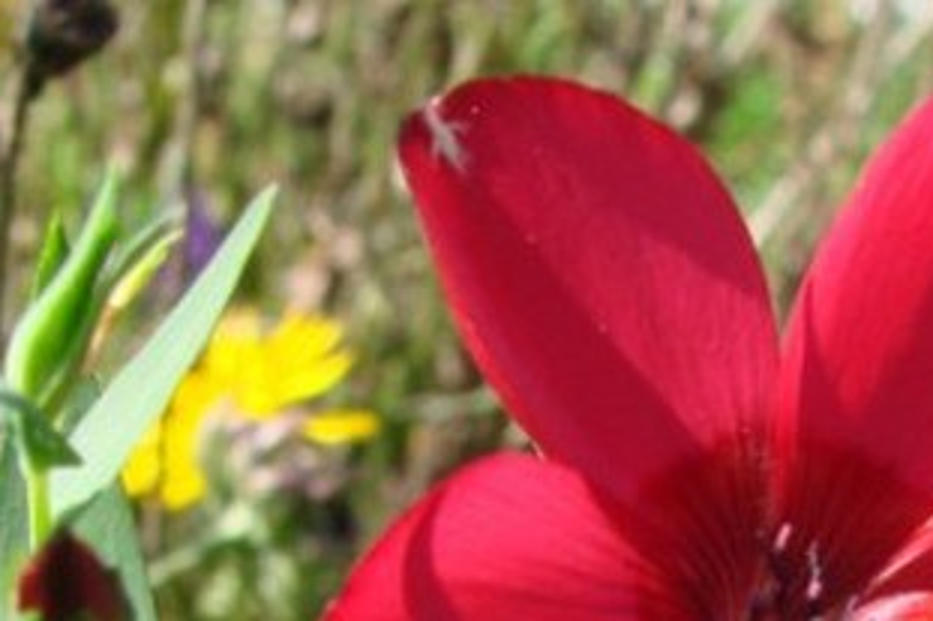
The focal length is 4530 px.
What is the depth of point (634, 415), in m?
0.170
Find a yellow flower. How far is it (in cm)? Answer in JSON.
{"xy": [247, 397], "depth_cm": 28.0}
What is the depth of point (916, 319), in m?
0.174
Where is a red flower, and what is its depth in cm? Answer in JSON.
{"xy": [841, 559], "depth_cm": 18.1}
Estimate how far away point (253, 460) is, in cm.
28.1
